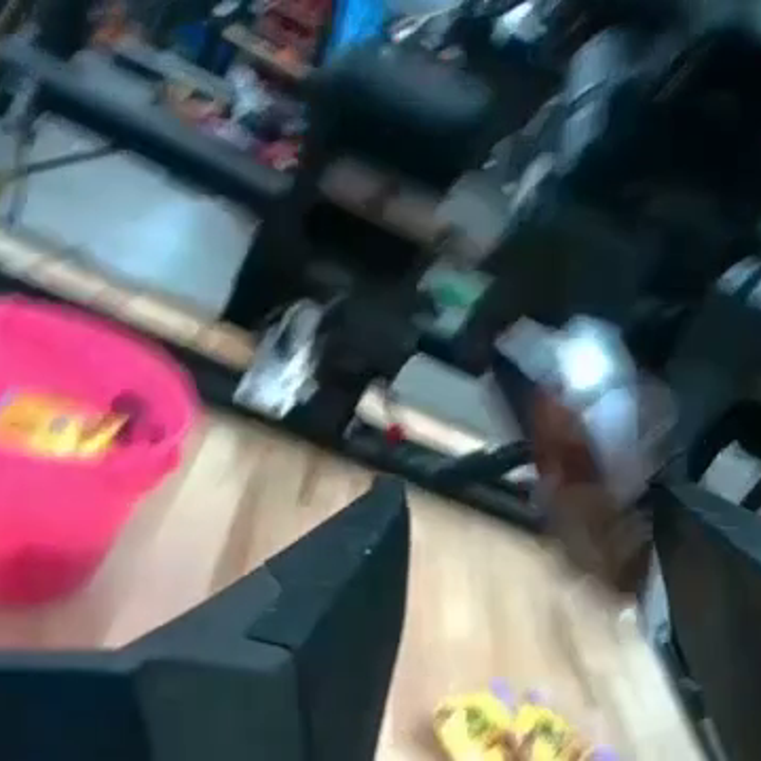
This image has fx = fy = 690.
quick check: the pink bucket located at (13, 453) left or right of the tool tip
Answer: Left, as far as I can tell.
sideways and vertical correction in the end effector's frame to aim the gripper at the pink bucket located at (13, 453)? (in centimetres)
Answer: You'd move 21.7 centimetres to the left and 7.7 centimetres down.
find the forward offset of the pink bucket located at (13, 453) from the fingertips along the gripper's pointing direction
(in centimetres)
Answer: Estimated 18.0 centimetres.
